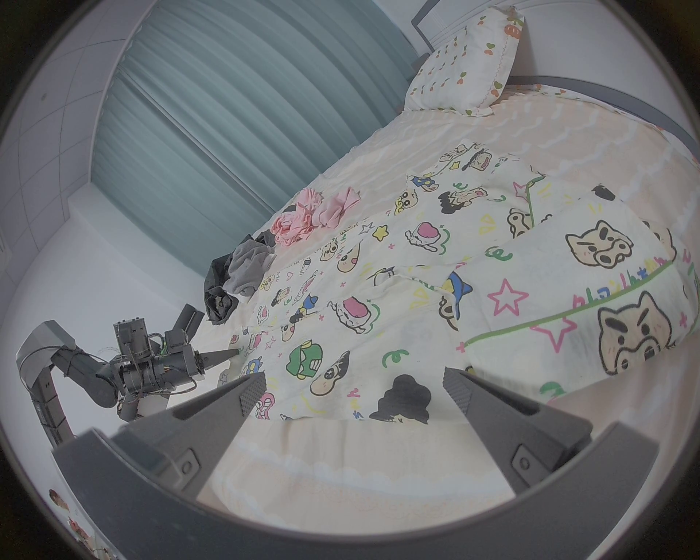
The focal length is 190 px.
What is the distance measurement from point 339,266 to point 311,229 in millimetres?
264

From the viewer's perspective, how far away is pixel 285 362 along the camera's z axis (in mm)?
213

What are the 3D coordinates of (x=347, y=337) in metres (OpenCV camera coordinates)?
(-0.002, 0.059, 0.188)

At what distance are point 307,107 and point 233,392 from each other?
1.610 meters

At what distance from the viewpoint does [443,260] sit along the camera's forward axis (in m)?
0.177

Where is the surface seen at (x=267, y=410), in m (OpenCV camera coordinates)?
(-0.098, 0.155, 0.187)

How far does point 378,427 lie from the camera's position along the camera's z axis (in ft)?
0.403

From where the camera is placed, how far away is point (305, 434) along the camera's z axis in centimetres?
15.4

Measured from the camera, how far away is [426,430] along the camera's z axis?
103mm

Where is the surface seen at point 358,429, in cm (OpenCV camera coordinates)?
(0.8, 12.3, 13.1)

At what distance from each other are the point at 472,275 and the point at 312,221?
0.394 metres

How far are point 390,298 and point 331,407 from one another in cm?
11.7

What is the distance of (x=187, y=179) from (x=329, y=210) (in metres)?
1.889

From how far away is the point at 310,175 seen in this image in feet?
4.620

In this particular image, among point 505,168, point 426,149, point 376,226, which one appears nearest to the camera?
point 505,168

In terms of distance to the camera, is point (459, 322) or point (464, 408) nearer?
point (464, 408)

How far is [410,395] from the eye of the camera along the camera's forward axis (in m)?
0.114

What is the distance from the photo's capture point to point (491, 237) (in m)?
0.153

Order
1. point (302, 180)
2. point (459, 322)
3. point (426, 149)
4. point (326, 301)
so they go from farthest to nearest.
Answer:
point (302, 180) > point (426, 149) > point (326, 301) > point (459, 322)

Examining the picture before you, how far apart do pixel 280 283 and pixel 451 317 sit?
1.195ft

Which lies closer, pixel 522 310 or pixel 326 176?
pixel 522 310

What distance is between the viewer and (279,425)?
0.177 m

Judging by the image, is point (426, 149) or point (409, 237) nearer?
point (409, 237)
